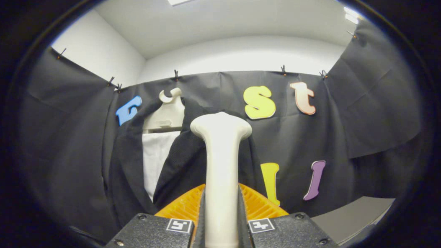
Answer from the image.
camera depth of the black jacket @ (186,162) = 25.6 cm
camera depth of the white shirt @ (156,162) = 27.1 cm
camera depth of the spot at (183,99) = 36.7 cm
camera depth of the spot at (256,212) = 7.5 cm
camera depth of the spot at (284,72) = 87.9 cm
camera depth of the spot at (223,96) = 84.4 cm
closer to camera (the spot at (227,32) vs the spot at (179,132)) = The spot at (179,132)
